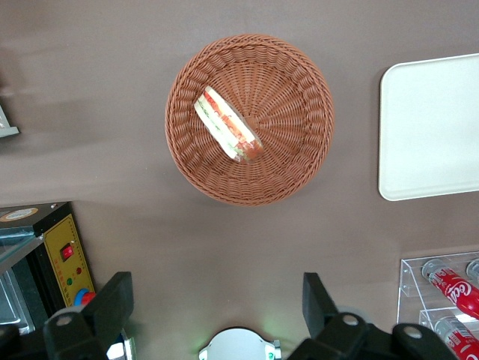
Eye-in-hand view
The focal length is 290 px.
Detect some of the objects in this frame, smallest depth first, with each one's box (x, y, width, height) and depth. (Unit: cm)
wrapped sandwich: [195, 86, 68, 77]; 45.1 cm
black yellow toaster machine: [0, 202, 94, 132]; 49.8 cm
brown wicker basket: [165, 34, 169, 172]; 52.5 cm
white tray: [0, 106, 19, 31]; 53.5 cm
red soda bottle: [422, 259, 57, 61]; 55.5 cm
red soda bottle: [434, 316, 45, 44]; 56.4 cm
white tray: [379, 54, 100, 147]; 56.6 cm
clear plastic bin: [397, 251, 82, 86]; 68.3 cm

